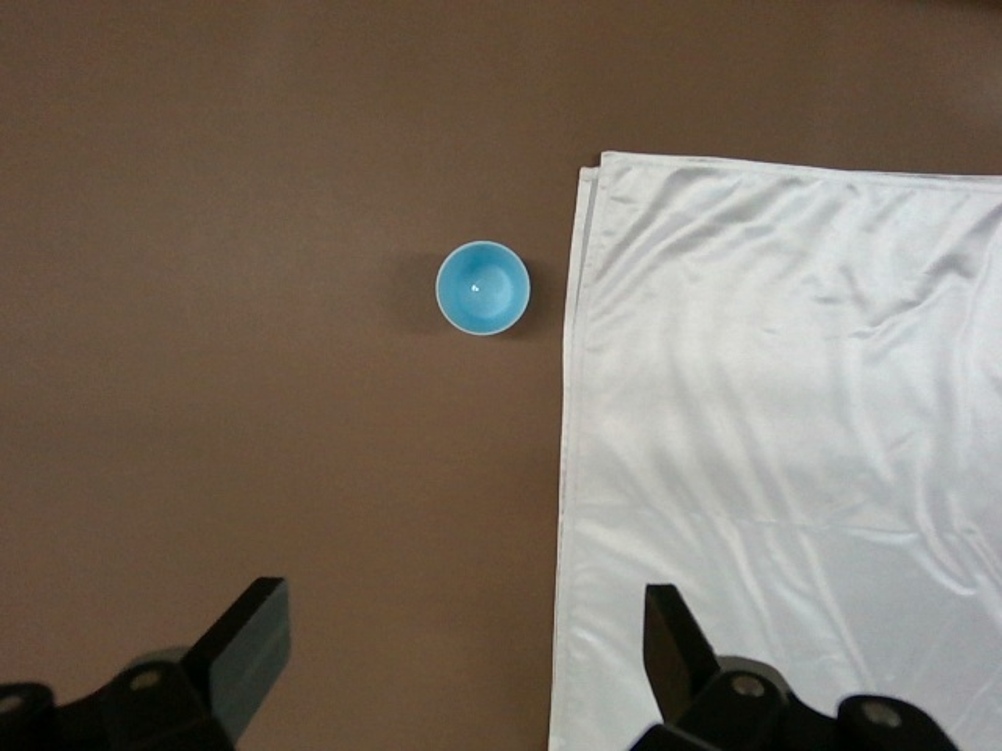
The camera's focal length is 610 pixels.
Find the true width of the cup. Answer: 85 mm
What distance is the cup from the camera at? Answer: 574 mm
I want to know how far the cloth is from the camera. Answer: 597 mm
